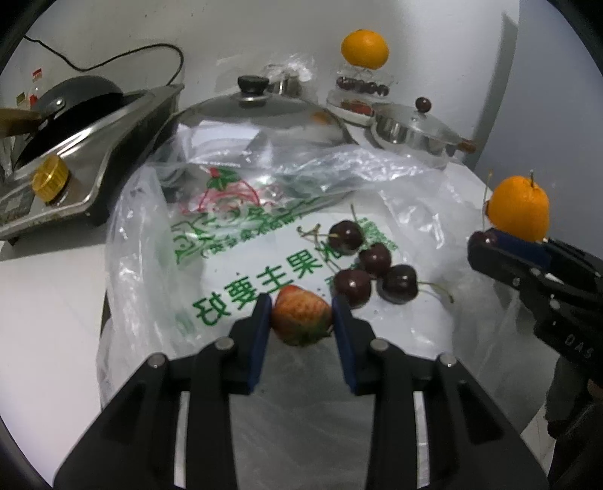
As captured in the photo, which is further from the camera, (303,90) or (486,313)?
(303,90)

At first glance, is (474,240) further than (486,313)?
No

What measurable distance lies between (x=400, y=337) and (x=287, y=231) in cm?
12.6

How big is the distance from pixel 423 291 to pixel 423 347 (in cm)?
4.9

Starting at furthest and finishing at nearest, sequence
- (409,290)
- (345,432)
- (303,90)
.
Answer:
(303,90) → (409,290) → (345,432)

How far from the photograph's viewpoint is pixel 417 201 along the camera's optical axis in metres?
0.198

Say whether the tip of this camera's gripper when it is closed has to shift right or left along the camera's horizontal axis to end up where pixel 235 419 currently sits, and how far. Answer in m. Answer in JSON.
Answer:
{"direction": "left", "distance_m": 0.036}

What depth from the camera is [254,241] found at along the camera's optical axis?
0.621ft

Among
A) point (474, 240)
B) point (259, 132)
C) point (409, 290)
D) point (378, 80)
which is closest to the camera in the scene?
point (474, 240)

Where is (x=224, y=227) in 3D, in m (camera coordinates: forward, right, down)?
(0.177, -0.060, -0.012)

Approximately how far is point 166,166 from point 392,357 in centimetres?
17.4

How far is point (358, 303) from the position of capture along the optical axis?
14.7cm

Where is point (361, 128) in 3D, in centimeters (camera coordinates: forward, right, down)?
(42.0, 12.4, -23.5)

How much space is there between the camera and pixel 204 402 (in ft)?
0.163

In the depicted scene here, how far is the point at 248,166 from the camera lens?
0.557 ft

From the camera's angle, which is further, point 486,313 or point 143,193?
point 486,313

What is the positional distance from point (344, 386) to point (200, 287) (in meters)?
0.118

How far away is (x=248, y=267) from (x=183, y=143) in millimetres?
108

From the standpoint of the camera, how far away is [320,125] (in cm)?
26.3

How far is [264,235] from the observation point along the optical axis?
195 mm

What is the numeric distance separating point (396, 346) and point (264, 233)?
147mm

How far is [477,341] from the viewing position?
0.135 m

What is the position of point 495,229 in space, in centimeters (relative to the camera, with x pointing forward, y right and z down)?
(12.7, 14.5, -1.0)

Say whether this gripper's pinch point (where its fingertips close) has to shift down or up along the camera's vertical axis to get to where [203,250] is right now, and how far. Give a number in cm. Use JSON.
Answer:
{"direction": "up", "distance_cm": 2.9}

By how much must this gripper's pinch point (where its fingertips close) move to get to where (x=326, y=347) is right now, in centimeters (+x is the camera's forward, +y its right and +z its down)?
(0.5, 1.7, 3.1)

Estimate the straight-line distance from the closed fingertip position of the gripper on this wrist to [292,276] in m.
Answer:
0.041

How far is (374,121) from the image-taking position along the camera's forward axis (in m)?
0.332
